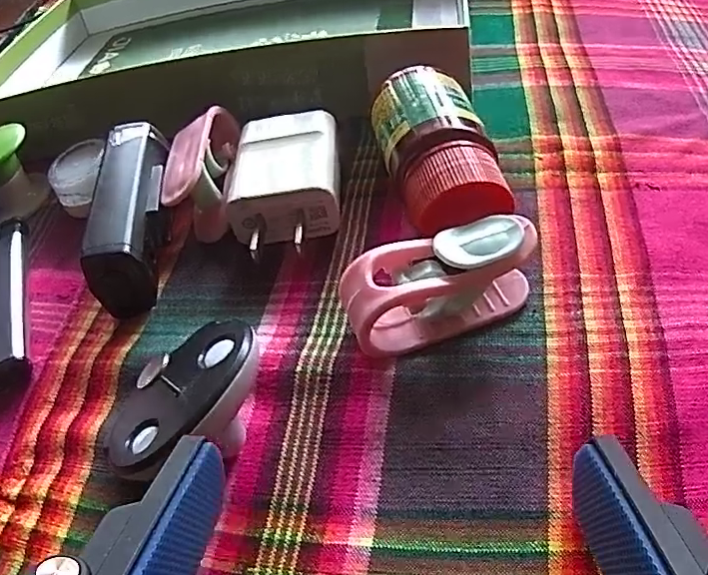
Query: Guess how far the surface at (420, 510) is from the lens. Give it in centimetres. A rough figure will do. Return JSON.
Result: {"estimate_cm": 13}
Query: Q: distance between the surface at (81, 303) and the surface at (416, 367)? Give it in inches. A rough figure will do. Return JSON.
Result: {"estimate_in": 4}
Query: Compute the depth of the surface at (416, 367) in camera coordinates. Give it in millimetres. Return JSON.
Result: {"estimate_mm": 149}
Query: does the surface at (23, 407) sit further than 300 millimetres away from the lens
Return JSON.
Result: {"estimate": false}
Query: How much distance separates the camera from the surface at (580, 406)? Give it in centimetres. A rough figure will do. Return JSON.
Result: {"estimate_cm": 13}
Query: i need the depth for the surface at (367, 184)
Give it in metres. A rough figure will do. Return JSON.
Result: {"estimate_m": 0.20}
